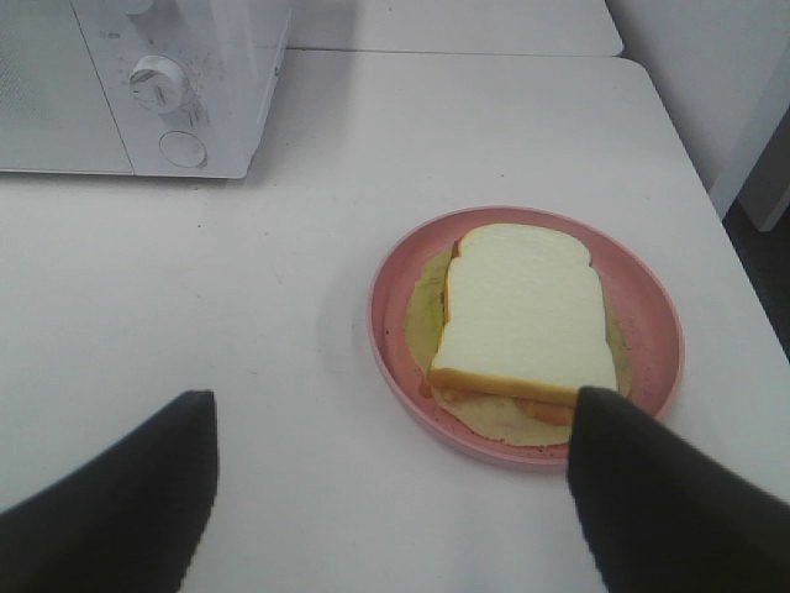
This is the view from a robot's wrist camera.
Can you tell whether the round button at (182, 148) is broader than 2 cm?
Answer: Yes.
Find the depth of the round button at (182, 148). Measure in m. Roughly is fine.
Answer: 0.50 m.
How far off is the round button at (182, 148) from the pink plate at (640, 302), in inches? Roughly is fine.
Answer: 14 in.
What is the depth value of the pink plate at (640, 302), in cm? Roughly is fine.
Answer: 43 cm.
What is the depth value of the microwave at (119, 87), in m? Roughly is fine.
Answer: 0.45 m.
